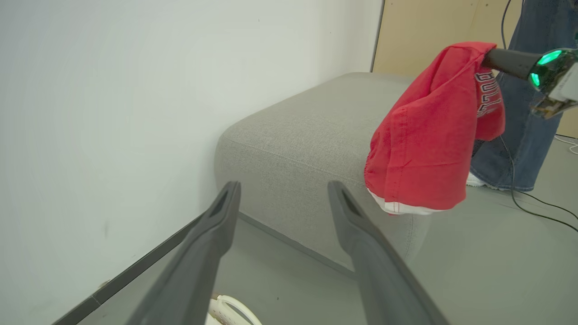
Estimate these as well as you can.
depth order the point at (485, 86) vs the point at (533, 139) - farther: The point at (533, 139).
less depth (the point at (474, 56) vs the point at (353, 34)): The point at (474, 56).
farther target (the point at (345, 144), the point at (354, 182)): The point at (345, 144).
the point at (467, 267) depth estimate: 0.63 metres.
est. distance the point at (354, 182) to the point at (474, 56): 0.27 metres.
